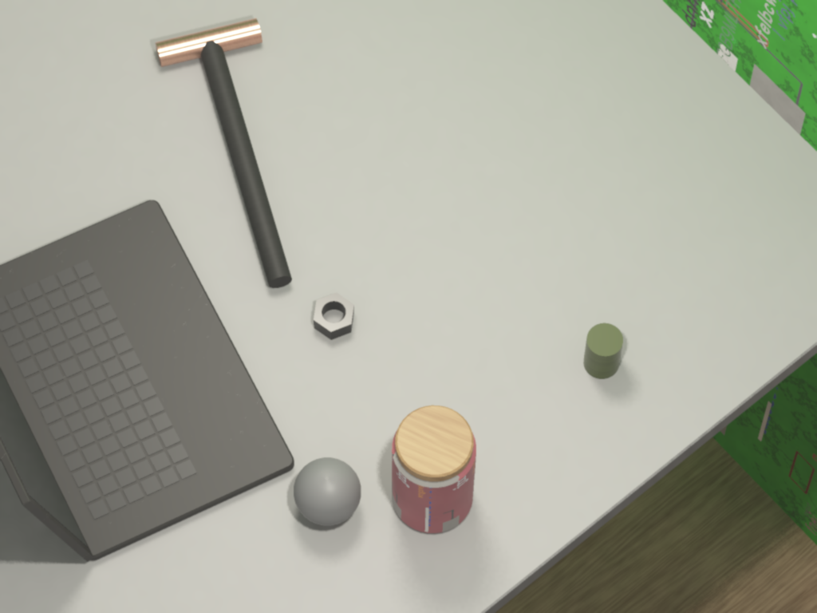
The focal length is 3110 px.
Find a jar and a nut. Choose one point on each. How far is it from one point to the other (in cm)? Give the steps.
Jar: at (433, 468), depth ≈ 294.1 cm
Nut: at (330, 305), depth ≈ 316.1 cm
Gap in the image plane ≈ 18.6 cm
Depth gap = 316.1 − 294.1 = 22.0 cm
Distance = √(gap in the image plane² + depth gap²) = √(18.6² + 22.0²) = 28.8 cm
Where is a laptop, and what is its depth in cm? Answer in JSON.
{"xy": [124, 388], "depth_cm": 311.8}
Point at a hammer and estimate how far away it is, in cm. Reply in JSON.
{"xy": [234, 130], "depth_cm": 323.1}
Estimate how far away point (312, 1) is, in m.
3.329
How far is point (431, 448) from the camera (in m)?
2.949
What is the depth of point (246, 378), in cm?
312.5
